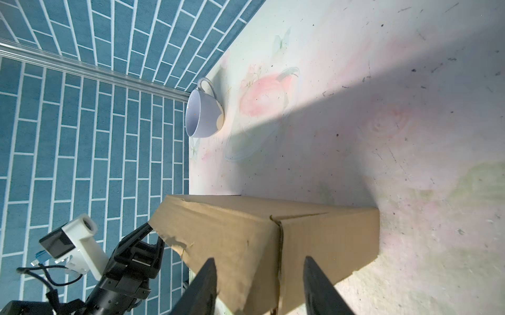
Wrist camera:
The lilac cup at (x=203, y=114) vs. the paper box at (x=232, y=226) — which is nearer the gripper? Answer in a sentence.
Weighing the lilac cup at (x=203, y=114) against the paper box at (x=232, y=226), the one closer to the hand is the paper box.

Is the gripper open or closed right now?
The gripper looks open, with a gap between its two fingertips.

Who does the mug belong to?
I can't tell from the photo.

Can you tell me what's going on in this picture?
A brown cardboard box sits in front of dark gripper fingers on a pale, stained surface, with a light purple mug lying near a blue tiled wall and part of a robotic device at the left.

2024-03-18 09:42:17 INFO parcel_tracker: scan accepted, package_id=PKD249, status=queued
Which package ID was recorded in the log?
PKD249

